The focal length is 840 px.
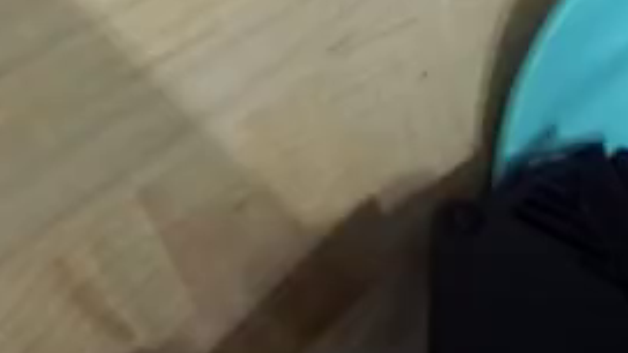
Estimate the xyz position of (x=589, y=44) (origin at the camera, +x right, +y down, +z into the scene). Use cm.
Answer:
(6.3, -3.0, 18.4)

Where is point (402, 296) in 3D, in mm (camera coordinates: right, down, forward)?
(18, 24, 172)

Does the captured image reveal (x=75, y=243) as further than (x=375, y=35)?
No

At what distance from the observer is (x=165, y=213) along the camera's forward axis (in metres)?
0.124

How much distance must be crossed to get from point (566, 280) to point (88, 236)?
79 millimetres

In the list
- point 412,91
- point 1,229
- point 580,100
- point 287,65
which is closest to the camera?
point 1,229

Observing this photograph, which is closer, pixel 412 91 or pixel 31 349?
pixel 31 349

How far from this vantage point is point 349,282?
158 mm

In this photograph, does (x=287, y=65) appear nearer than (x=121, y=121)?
No

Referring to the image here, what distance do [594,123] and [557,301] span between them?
0.212 feet

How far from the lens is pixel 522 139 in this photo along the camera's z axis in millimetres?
186

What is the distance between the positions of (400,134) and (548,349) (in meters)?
0.052

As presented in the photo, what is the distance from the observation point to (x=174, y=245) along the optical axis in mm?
126

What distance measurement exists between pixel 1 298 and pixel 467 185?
0.098 meters

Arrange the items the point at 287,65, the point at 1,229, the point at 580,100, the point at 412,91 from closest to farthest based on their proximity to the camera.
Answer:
the point at 1,229, the point at 287,65, the point at 412,91, the point at 580,100

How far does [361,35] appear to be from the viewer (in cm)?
14.8

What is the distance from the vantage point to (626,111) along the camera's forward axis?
193 millimetres

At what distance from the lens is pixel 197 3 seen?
12.1 centimetres

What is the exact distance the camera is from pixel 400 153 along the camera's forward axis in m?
0.163

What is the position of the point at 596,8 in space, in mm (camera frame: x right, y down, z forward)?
(65, -39, 185)

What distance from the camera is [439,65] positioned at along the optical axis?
0.547ft

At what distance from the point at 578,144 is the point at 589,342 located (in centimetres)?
7.0

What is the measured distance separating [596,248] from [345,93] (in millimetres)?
56
